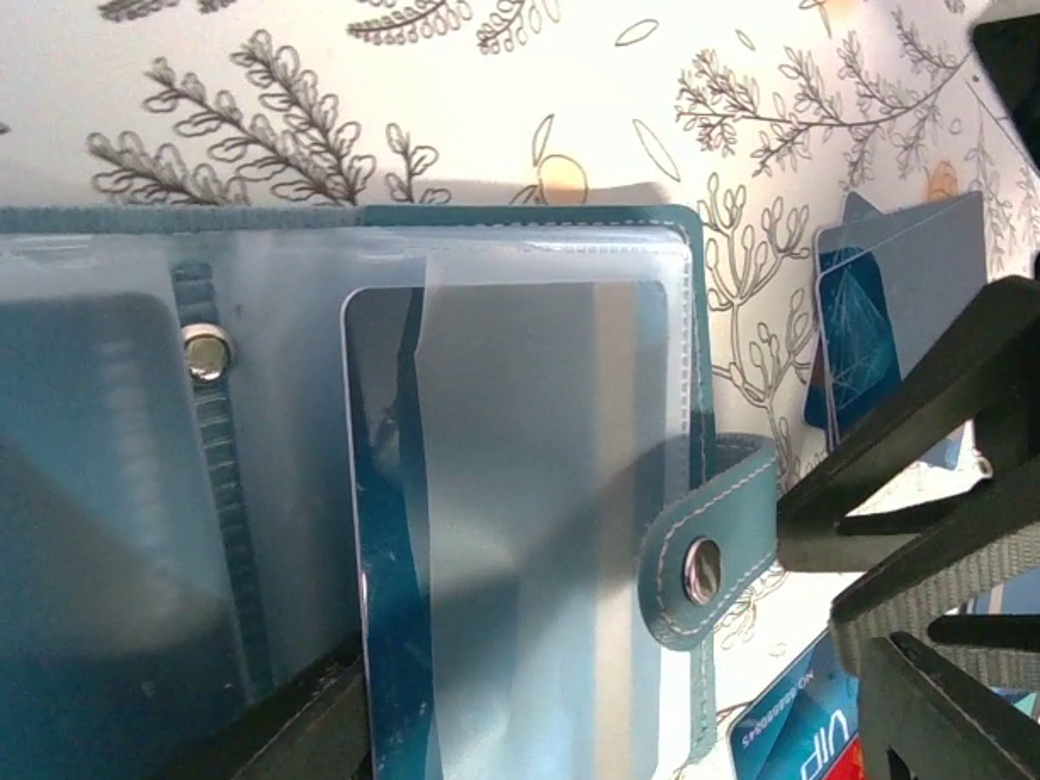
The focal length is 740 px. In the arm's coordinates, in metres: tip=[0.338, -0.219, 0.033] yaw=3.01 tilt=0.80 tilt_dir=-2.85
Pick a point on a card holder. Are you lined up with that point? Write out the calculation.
Card holder: pixel (124, 466)
Spot straight below the gripper: (563, 634)
Offset right in the image ≈ -0.051 m
Offset up in the image ≈ 0.033 m
Image right, in the arm's axes = (cos(yaw), sin(yaw)) = (cos(3.01), sin(3.01)) = (-0.991, 0.131)
Image up, in the arm's axes = (-sin(yaw), cos(yaw)) = (-0.131, -0.991)
Move = offset right * image right + offset up * image up = -0.051 * (-0.991, 0.131) + 0.033 * (-0.131, -0.991) = (0.046, -0.039) m
New position = tip + move = (0.338, -0.219) + (0.046, -0.039) = (0.384, -0.258) m
Distance to move = sqrt(0.046^2 + (-0.039)^2) = 0.060 m
Lined up (within 0.02 m)? 0.060 >= 0.02, so no
